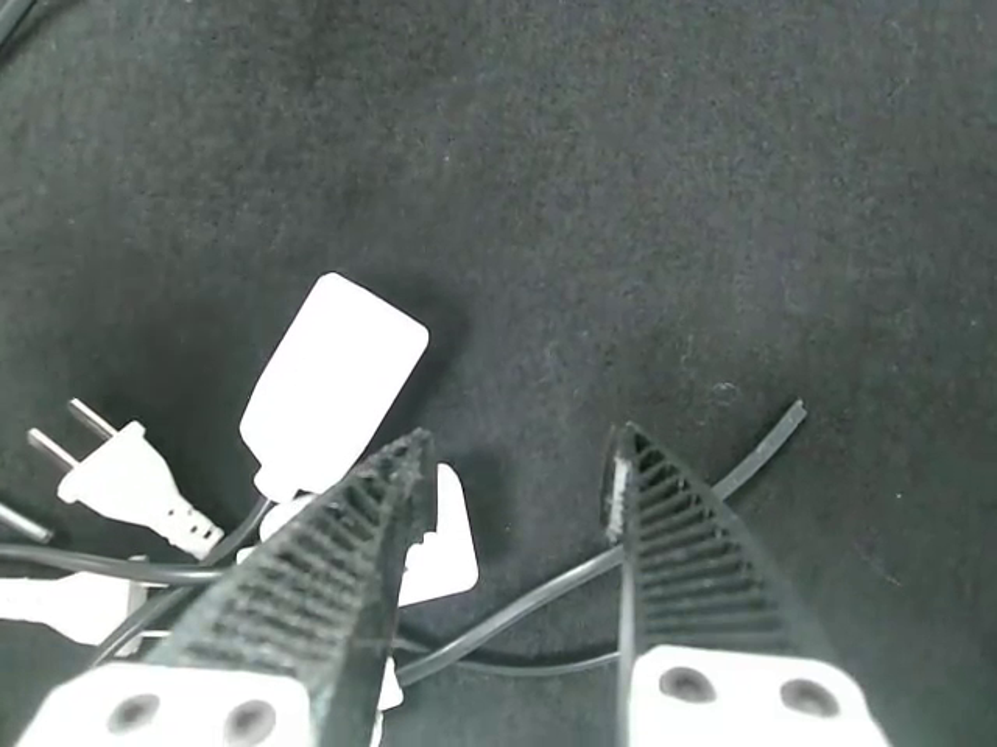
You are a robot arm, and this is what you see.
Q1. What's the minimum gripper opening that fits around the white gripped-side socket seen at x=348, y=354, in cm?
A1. 3.2 cm

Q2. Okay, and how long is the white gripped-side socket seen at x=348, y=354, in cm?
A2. 5.7 cm

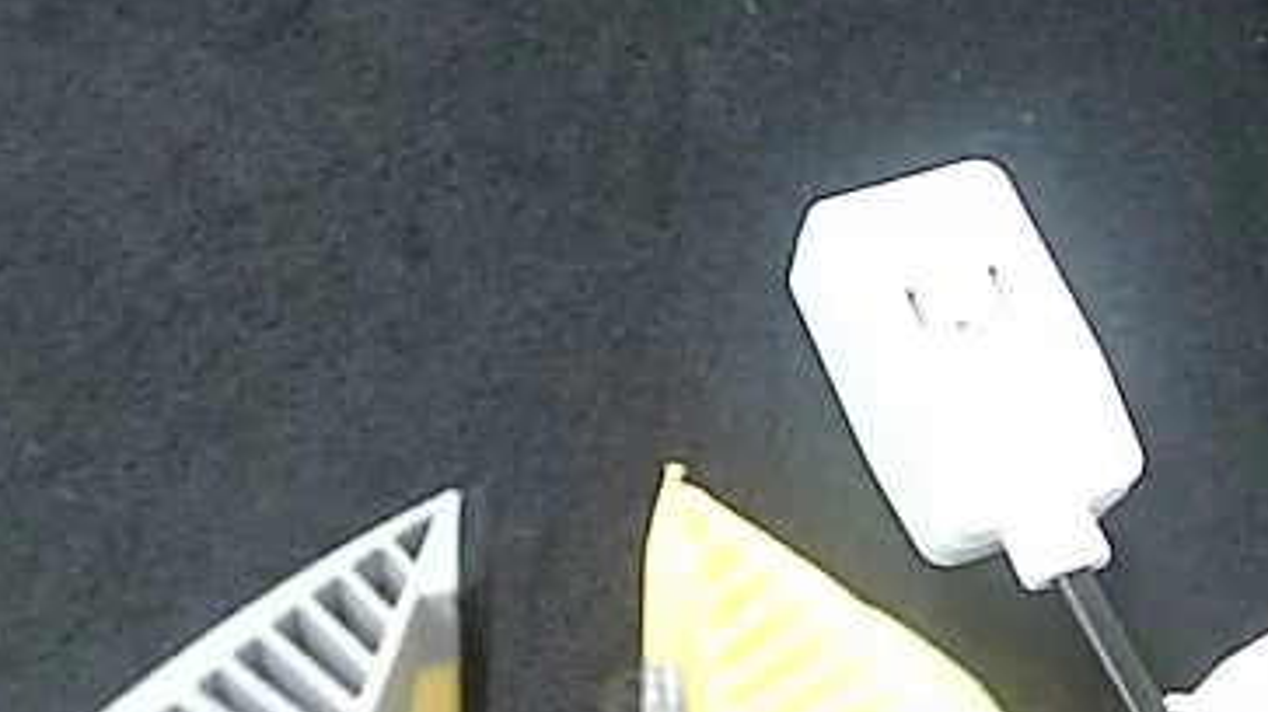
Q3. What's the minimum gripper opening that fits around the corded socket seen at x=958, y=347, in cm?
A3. 3.4 cm

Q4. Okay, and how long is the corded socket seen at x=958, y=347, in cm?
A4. 5.5 cm

